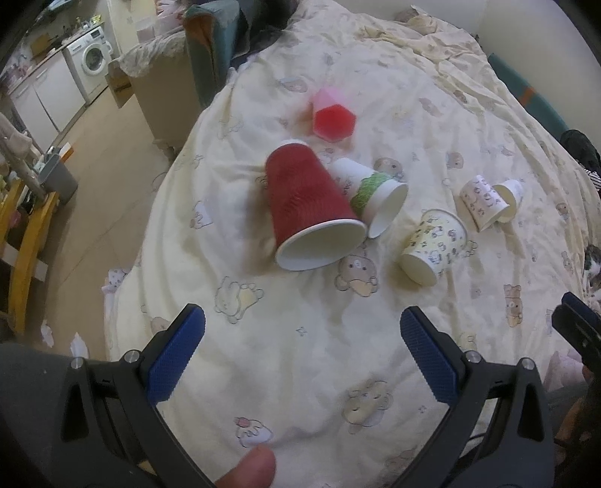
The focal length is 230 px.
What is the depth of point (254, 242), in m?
0.24
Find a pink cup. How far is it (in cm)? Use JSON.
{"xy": [333, 117], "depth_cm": 29.6}
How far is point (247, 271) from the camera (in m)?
0.23
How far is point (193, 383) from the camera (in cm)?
14.5
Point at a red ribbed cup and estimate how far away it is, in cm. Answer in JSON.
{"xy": [307, 204], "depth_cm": 18.8}
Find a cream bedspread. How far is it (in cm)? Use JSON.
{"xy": [308, 357], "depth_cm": 18.3}
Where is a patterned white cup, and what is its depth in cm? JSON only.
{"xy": [483, 201], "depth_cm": 26.3}
